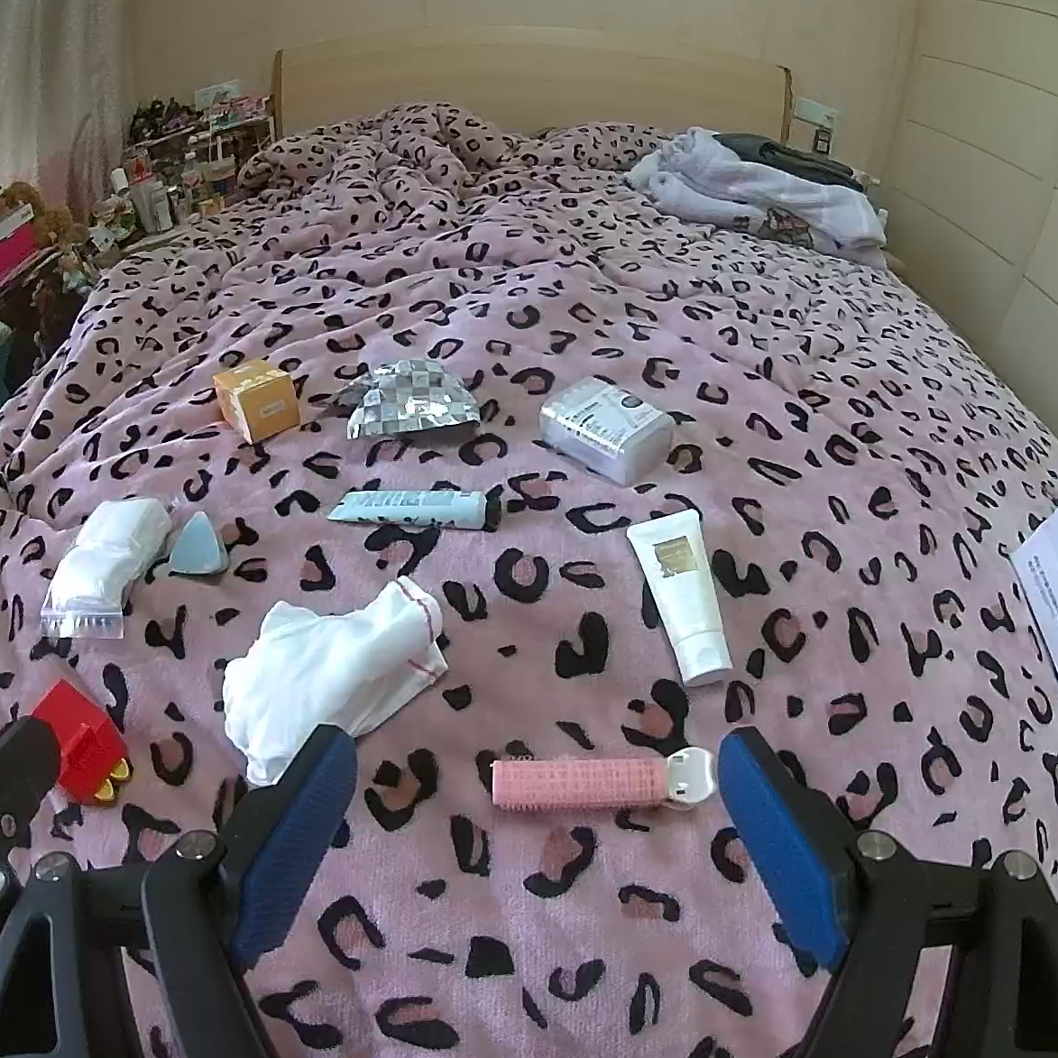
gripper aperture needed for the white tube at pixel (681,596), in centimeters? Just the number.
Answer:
3.6
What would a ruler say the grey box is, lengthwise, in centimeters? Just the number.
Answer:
9.4
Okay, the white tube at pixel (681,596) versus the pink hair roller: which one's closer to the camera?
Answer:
pink hair roller
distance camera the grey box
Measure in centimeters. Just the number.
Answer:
36.8
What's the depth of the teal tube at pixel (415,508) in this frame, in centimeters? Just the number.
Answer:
34.6
